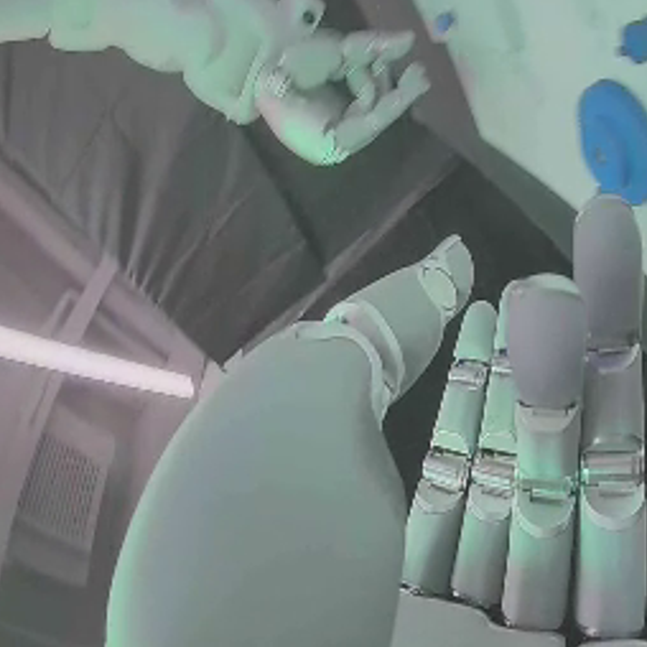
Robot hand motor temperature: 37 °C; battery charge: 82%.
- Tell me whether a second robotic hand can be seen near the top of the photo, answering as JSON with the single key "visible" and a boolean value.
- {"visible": true}
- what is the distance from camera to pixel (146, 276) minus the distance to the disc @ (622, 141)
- I'd say 1127mm.
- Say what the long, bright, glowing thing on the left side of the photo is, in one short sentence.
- It is a lit tube-shaped light.
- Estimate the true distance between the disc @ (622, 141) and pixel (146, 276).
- Straight line: 1395mm.
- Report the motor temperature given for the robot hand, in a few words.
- 37 °C
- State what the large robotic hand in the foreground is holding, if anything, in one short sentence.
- The large robotic hand does not appear to be holding anything.
